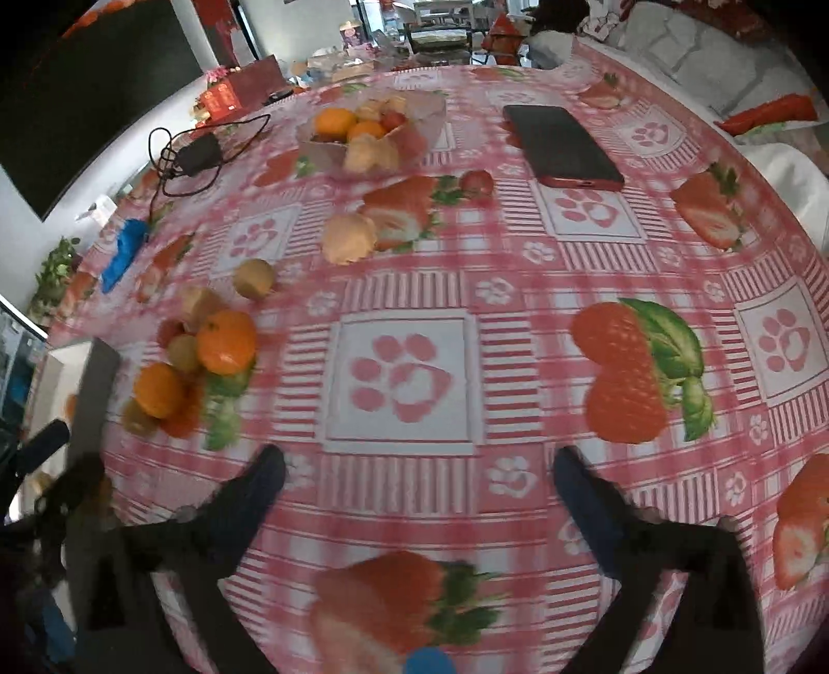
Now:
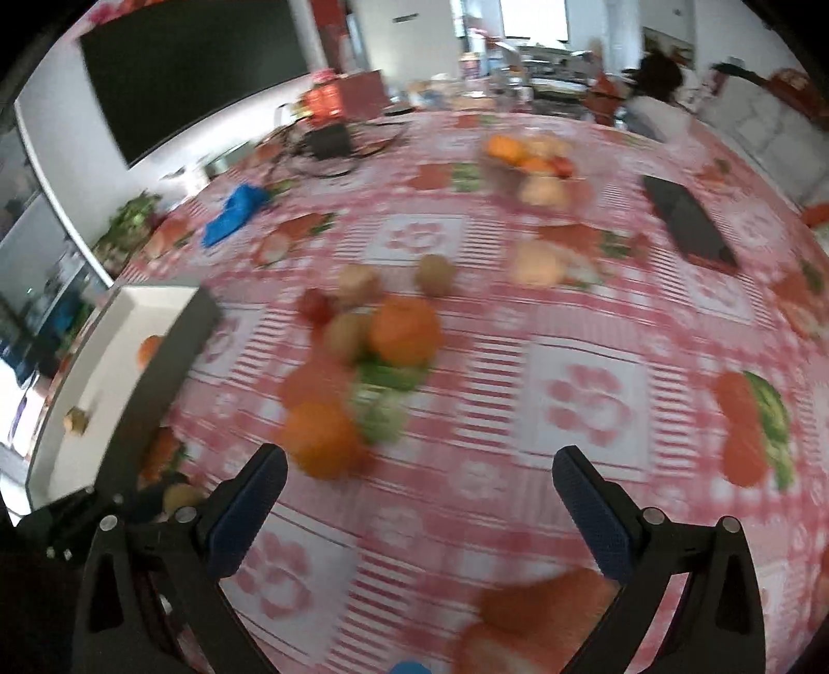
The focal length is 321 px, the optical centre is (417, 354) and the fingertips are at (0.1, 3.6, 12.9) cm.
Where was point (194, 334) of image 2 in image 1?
[102, 381]
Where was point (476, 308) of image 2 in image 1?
[294, 299]
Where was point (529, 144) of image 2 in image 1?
[359, 110]
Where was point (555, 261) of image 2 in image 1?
[366, 229]
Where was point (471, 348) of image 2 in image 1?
[288, 342]
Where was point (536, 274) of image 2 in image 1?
[344, 250]
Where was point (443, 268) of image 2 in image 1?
[254, 273]
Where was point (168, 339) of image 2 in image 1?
[81, 394]
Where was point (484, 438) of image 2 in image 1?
[295, 430]
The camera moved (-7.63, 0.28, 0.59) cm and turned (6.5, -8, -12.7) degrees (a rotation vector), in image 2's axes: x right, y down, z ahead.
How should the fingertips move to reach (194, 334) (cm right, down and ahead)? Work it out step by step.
Match in image 1: (102, 381)
Lens distortion: too large to triangulate
Depth by eye ≈ 19.8 cm
Right of the camera ≈ -16.7 cm
Down from the camera ≈ -1.5 cm
Offset = (right, down, depth) - fingertips = (-16.7, -1.5, 19.8) - (0.1, 3.6, 12.9) = (-16.8, -5.1, 6.9) cm
Between the fingers? no
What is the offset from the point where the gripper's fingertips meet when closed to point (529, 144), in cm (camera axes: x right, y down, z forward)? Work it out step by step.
Match in image 1: (359, 110)
Lens distortion: too large to triangulate
Depth by eye ≈ 23.3 cm
Right of the camera ≈ 10.2 cm
Down from the camera ≈ -19.1 cm
Offset = (right, down, depth) - fingertips = (10.2, -19.1, 23.3) - (0.1, 3.6, 12.9) = (10.1, -22.7, 10.4) cm
Between the fingers? no
